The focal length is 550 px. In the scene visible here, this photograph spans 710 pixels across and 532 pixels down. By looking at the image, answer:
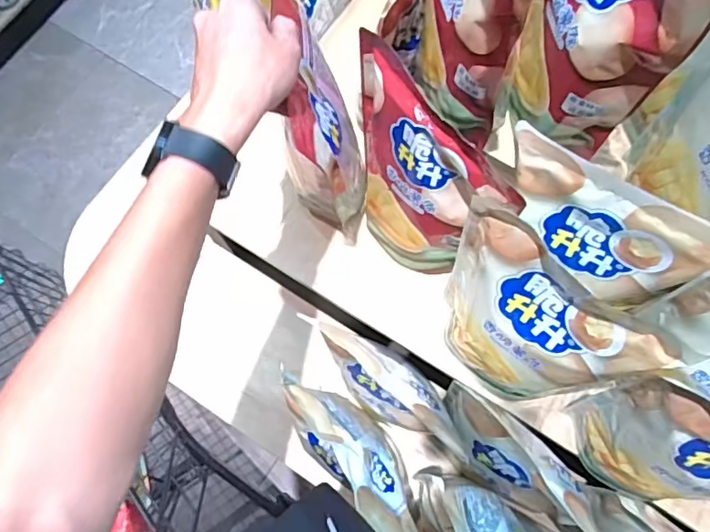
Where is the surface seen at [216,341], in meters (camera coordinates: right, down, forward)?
(-0.200, 0.109, 0.797)

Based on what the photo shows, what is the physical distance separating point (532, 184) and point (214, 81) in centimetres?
27.0

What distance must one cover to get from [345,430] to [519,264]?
0.771ft

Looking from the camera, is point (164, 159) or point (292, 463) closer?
point (164, 159)

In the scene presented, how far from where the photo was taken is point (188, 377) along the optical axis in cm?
77.5

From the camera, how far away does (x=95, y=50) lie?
187.3 cm

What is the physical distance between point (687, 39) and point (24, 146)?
1931 mm

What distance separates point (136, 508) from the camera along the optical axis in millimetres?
667

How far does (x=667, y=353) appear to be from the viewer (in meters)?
0.395

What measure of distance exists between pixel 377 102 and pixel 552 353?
27.6 cm

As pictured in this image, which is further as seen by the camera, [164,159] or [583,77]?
[583,77]

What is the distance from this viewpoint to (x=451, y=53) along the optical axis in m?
0.483

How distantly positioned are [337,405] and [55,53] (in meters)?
1.856

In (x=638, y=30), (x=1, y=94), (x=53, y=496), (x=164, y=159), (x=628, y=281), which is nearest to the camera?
(x=53, y=496)

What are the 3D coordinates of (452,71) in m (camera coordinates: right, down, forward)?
(0.087, -0.174, 0.494)

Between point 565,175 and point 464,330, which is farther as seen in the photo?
point 464,330

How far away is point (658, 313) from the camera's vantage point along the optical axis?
1.681 ft

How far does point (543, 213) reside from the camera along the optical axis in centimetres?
48.7

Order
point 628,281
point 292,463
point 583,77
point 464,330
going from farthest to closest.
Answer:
1. point 292,463
2. point 464,330
3. point 628,281
4. point 583,77

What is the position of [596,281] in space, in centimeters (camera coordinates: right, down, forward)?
(22.4, 1.5, 51.2)

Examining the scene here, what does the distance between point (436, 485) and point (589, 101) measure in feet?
1.150

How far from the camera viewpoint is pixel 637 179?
50.7 centimetres

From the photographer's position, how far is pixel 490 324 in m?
0.516
